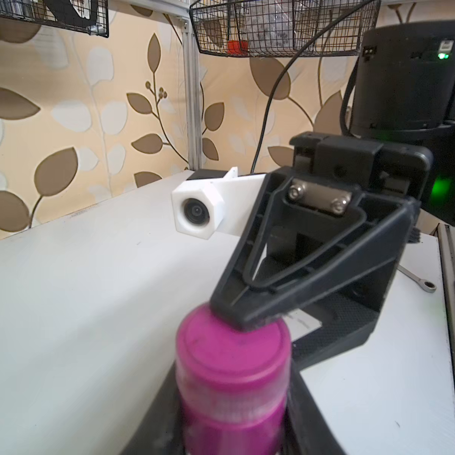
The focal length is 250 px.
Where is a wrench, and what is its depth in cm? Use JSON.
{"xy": [428, 286], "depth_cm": 38.8}
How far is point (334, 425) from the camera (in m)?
0.236
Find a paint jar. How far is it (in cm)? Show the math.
Position in the image: (233, 367)
Edge pixels: (176, 379), (289, 379)
Size in the image = 289 - 176 = 113 px
Physical size ≈ 3.2 cm
Distance = focal length × physical size / size in the image = 250 × 3.2 / 113 = 7.1 cm
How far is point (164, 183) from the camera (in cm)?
73.8
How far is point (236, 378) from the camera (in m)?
0.064
